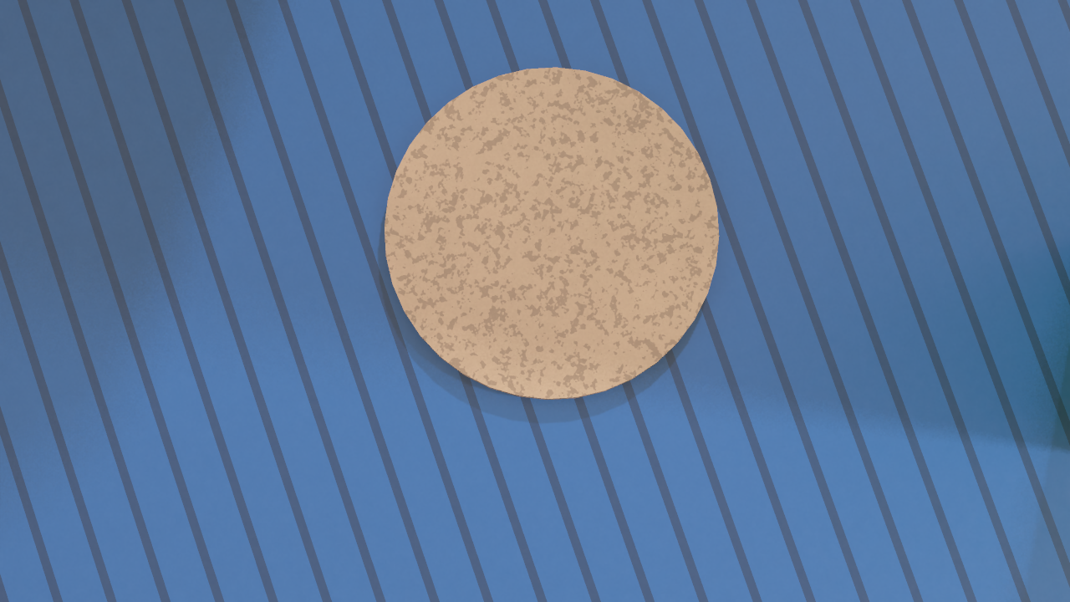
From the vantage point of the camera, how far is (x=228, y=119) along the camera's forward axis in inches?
21.09

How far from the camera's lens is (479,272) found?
527mm

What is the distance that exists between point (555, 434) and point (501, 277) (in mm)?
43

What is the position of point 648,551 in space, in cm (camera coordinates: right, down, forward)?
(2.9, 6.5, 52.4)

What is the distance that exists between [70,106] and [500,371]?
13.4 centimetres

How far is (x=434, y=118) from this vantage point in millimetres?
532

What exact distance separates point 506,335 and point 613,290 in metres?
0.030

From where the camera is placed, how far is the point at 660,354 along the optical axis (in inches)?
20.68

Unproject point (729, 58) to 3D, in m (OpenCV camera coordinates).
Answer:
(0.052, -0.064, 0.538)

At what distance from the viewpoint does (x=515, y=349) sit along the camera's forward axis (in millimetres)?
525

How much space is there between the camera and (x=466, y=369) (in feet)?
1.721

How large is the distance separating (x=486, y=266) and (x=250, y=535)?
93 millimetres

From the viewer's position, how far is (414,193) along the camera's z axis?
1.738 ft

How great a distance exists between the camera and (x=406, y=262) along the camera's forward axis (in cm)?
52.8
